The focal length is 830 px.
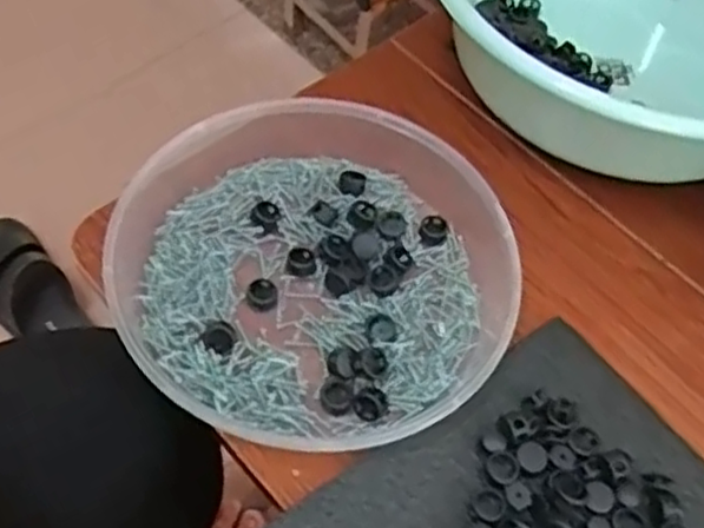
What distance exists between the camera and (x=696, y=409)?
1.635ft

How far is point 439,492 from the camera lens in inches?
17.00

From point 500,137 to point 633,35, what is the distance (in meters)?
0.180

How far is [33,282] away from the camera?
992 mm

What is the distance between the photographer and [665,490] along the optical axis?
0.435 meters

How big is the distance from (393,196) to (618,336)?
0.543ft

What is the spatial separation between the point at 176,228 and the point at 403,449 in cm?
18.9

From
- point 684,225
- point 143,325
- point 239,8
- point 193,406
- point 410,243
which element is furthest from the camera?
point 239,8

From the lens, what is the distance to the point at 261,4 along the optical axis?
1.509 metres

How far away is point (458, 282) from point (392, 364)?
0.254ft

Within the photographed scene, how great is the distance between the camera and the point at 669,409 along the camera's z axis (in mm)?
495

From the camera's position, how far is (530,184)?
0.580 meters

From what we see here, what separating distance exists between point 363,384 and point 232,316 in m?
0.084

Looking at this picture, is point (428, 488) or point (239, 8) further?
point (239, 8)

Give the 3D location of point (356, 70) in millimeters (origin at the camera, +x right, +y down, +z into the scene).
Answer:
(3, -140, 604)

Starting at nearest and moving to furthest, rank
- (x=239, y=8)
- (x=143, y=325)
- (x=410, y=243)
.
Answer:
(x=143, y=325), (x=410, y=243), (x=239, y=8)

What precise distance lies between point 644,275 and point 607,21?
25.0 centimetres

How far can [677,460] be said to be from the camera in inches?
18.01

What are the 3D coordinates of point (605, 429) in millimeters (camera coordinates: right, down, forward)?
(138, 90, 459)

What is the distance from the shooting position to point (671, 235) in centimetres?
57.9

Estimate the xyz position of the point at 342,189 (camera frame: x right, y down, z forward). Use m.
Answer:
(-0.006, -0.048, 0.537)

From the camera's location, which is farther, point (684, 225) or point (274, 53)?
point (274, 53)

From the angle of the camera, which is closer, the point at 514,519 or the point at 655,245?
the point at 514,519
